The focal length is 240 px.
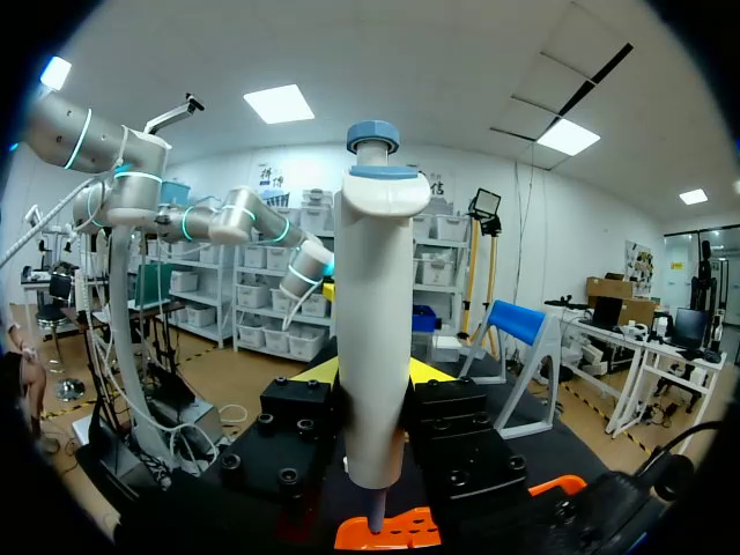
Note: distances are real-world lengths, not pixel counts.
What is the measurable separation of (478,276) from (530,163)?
176.0 cm

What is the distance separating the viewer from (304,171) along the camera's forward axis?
2.810 m

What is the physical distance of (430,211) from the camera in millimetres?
2692

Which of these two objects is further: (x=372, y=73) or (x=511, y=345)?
(x=511, y=345)

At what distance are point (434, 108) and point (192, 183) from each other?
369.0 centimetres

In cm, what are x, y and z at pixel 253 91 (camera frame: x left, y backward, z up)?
(114.4, -162.6, 168.6)

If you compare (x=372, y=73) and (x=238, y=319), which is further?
(x=238, y=319)

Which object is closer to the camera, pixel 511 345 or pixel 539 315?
pixel 539 315

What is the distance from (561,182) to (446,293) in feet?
7.779

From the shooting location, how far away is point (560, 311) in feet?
6.332

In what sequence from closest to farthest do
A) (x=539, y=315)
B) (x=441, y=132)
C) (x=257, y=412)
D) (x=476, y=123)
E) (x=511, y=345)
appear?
(x=539, y=315) → (x=257, y=412) → (x=476, y=123) → (x=441, y=132) → (x=511, y=345)

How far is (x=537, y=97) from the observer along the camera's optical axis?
1.334m

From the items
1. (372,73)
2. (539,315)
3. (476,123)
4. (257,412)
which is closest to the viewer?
(539,315)

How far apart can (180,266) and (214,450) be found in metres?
3.137

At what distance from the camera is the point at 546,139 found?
6.197 ft

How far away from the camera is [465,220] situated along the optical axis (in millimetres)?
2137

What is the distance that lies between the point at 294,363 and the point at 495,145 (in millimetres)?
3362

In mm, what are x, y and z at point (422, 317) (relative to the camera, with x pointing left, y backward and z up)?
(-417, -2100, -410)

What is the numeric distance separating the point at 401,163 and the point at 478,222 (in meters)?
1.235

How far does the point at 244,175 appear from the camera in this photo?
2877 mm

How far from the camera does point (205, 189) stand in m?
2.935

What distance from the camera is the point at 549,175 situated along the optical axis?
8.415ft

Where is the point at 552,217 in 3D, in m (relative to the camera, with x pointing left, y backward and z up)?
(-2.348, -2.569, 0.702)
